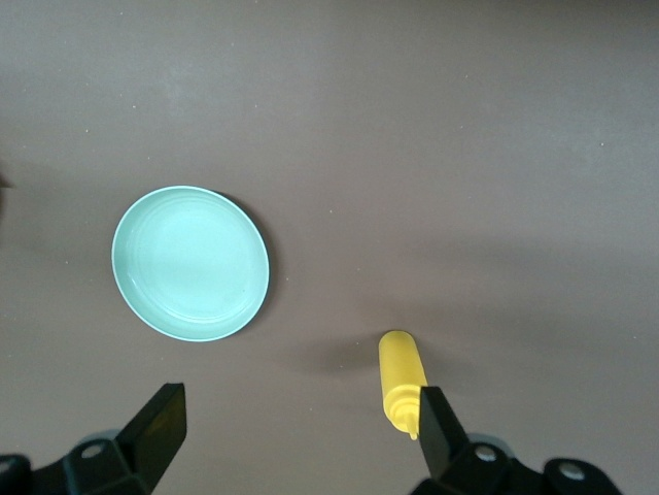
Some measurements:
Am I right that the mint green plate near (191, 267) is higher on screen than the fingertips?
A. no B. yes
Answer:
B.
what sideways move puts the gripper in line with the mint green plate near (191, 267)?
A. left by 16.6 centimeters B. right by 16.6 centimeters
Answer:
A.
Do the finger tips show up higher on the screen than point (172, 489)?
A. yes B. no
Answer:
A.
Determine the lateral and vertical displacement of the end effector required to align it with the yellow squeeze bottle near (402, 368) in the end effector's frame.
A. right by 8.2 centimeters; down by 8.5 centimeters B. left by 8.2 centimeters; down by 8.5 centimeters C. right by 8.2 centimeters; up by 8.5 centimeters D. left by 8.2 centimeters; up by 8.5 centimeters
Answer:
A.
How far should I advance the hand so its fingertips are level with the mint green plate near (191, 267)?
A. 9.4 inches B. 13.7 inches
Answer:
B.
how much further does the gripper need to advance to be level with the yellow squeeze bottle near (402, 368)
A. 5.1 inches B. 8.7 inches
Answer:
B.
